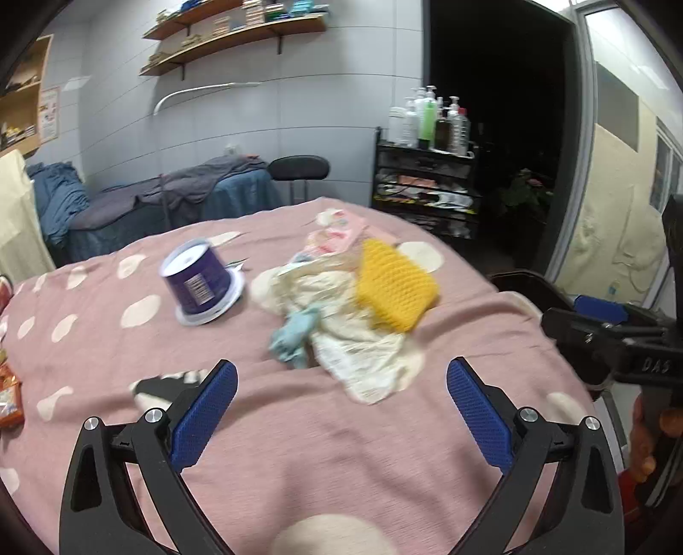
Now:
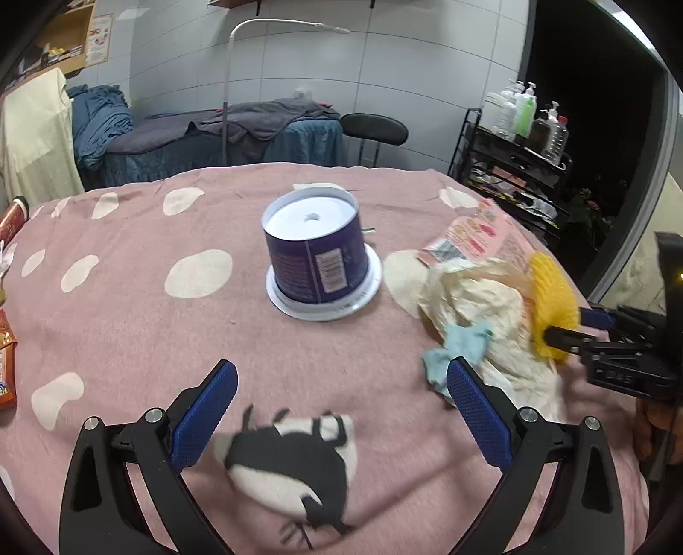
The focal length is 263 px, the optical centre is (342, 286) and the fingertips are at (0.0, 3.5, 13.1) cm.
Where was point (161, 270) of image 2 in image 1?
[119, 314]
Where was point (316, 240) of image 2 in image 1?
[182, 271]
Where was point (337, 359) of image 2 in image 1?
[207, 343]
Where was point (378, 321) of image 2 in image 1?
[241, 319]
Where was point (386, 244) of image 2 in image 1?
[259, 268]
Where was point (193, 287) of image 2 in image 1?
[137, 320]
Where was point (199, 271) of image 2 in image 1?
[141, 310]
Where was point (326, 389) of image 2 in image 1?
[198, 360]
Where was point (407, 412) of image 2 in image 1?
[245, 370]
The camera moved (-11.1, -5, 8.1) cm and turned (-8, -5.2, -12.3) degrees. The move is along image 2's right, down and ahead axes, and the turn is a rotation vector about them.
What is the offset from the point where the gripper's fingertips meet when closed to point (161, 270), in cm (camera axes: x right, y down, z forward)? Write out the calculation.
Match in image 1: (119, 314)
Lens distortion: too large to triangulate
Estimated depth ≈ 21.4 cm
Right of the camera ≈ -17.8 cm
Down from the camera ≈ -1.6 cm
From the fingertips = (right, down, depth) - fingertips = (-17.8, -1.6, 21.4) - (0.0, 3.5, 13.1) = (-17.8, -5.1, 8.3) cm
Is that point where the fingertips would close? no
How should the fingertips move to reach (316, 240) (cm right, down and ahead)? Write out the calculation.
Match in image 1: (182, 271)
Lens distortion: too large to triangulate
Estimated depth ≈ 14.8 cm
Right of the camera = (x - centre x) * depth / focal length = (316 - 342) * 14.8 / 263 = -1.5 cm
Down from the camera = (y - centre y) * depth / focal length = (240 - 286) * 14.8 / 263 = -2.6 cm
From the fingertips = (right, down, depth) - fingertips = (-1.5, -2.6, 14.8) - (0.0, 3.5, 13.1) = (-1.5, -6.1, 1.7) cm
Is that point where the fingertips would close? no
